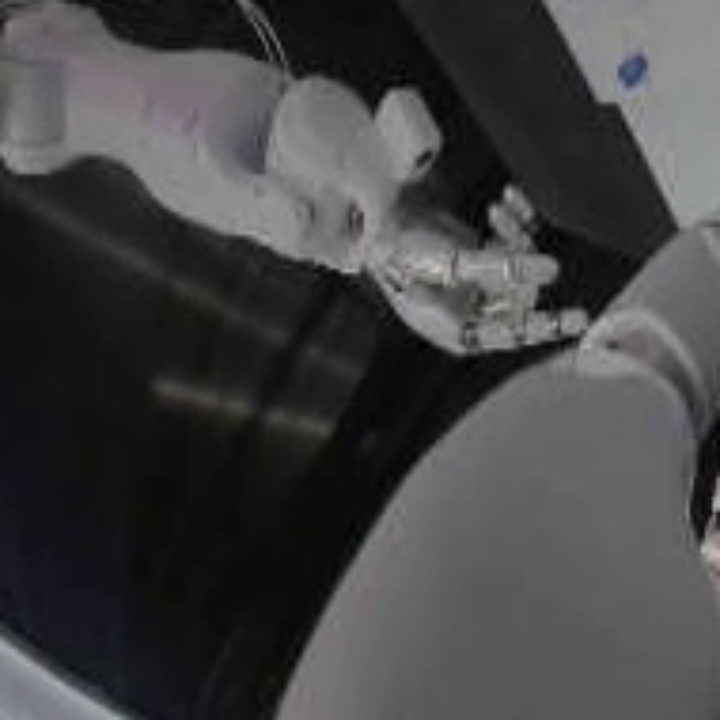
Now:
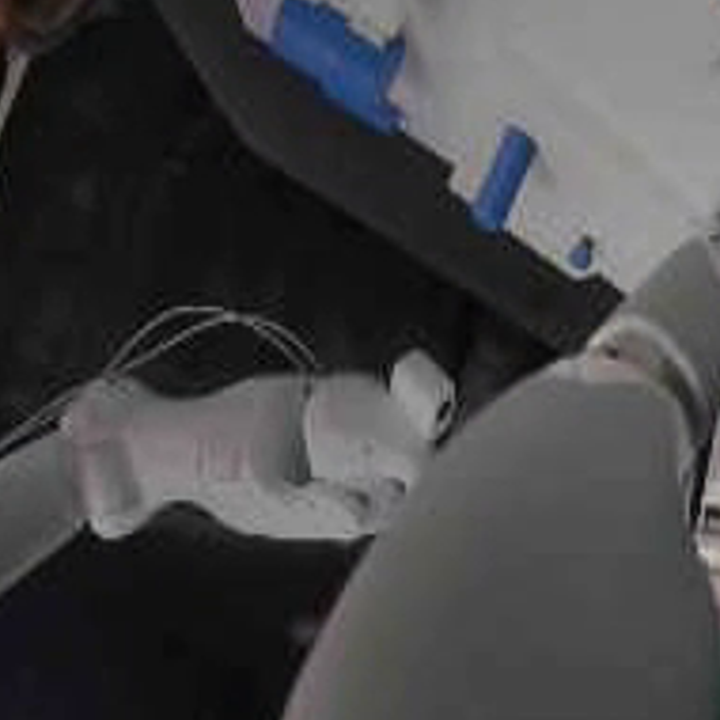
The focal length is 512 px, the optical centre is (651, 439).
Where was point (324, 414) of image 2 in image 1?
[300, 109]
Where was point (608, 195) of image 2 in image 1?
[688, 24]
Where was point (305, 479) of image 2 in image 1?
[259, 167]
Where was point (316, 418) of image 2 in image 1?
[290, 111]
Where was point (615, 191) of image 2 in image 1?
[700, 21]
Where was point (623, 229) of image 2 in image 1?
[682, 68]
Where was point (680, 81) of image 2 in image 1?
out of view
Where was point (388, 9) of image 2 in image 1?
out of view
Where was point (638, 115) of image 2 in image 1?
out of view
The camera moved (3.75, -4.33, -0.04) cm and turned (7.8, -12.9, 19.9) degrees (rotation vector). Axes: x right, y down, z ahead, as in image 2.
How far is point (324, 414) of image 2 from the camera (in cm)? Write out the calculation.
Match in image 1: (300, 109)
Lens distortion: too large to triangulate
Depth ≈ 34.8 cm
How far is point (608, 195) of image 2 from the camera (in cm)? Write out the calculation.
Match in image 1: (688, 24)
Lens distortion: too large to triangulate
Depth ≈ 22.9 cm
